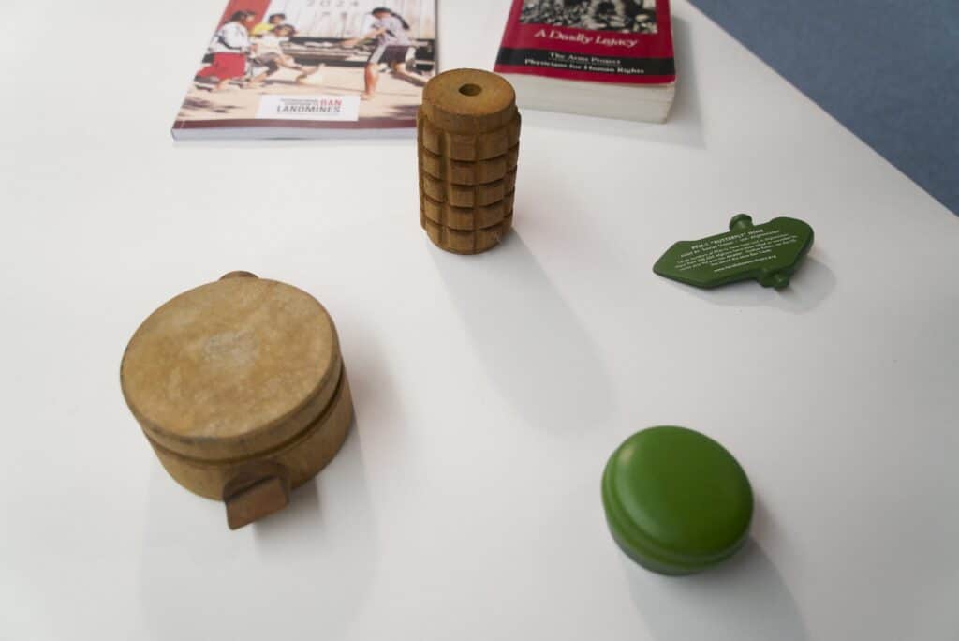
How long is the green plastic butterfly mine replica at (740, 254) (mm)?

~108 mm

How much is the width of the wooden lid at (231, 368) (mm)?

~115 mm

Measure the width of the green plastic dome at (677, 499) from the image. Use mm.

~80 mm

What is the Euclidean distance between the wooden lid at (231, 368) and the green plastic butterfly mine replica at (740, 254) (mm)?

~340 mm

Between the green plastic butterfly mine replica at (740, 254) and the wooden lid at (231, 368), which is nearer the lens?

the wooden lid

